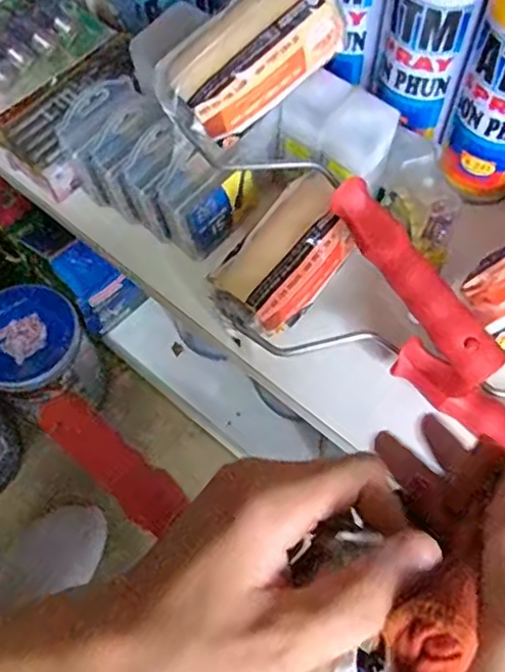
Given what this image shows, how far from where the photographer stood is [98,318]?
735 mm

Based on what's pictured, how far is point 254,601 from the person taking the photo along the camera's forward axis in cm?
22.5

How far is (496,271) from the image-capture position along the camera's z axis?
1.316 feet

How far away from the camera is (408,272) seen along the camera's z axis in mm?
387

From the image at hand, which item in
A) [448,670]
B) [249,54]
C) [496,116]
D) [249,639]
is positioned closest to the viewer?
[448,670]

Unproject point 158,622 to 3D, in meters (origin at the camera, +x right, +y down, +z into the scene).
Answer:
(-0.033, 0.100, 0.230)

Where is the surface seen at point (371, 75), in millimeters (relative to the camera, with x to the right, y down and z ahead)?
(90, -197, 477)

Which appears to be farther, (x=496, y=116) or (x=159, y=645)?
(x=496, y=116)

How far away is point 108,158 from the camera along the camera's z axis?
461 millimetres

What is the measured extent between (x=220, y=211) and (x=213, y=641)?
1.003ft

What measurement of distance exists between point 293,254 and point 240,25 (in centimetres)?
14.2

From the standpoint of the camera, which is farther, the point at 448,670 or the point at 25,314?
the point at 25,314

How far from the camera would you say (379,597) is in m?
0.212

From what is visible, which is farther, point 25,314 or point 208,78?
point 25,314

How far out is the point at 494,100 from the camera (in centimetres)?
40.3

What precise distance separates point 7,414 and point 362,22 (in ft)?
1.707

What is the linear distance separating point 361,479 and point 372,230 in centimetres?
19.2

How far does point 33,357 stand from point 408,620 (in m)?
0.543

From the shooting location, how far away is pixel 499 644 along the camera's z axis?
0.661 ft

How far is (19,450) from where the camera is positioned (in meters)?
0.752

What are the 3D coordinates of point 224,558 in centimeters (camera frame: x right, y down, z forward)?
(-1.0, 7.7, 22.7)

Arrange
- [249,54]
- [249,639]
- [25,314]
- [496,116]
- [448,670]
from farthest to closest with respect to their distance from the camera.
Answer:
[25,314] > [496,116] > [249,54] > [249,639] > [448,670]

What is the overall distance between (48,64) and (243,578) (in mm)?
432
